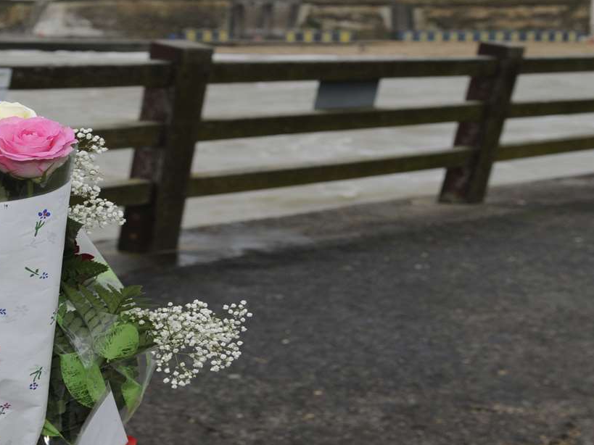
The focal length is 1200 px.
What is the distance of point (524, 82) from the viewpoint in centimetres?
5007

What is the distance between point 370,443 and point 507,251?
3.33 metres

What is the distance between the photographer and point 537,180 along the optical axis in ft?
33.2

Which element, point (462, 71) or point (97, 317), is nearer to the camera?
point (97, 317)

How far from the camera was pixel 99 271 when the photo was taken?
1.81 meters

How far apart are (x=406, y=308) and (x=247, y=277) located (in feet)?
2.83

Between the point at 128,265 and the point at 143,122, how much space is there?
73cm

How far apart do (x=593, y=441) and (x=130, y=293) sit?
243 cm

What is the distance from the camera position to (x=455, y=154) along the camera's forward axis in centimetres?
822

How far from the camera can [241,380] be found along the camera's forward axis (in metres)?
4.26

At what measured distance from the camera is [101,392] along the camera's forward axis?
1.75 metres

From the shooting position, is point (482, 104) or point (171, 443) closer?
point (171, 443)

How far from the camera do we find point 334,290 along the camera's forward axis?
18.8 ft

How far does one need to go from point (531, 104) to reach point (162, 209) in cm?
355

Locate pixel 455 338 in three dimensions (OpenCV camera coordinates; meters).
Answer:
(0.64, 0.47, 4.96)

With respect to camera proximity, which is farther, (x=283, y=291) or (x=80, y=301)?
(x=283, y=291)

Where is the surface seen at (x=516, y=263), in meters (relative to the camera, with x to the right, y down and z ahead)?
(1.16, 0.22, 6.52)

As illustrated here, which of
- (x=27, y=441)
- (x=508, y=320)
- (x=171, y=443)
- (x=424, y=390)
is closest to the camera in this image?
(x=27, y=441)

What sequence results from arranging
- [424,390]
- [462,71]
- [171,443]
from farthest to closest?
[462,71], [424,390], [171,443]

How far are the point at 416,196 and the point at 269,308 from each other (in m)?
3.75

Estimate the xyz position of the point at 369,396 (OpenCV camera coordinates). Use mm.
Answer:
(248, 599, 4164)

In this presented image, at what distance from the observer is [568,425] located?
13.1 ft

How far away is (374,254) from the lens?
6638 mm
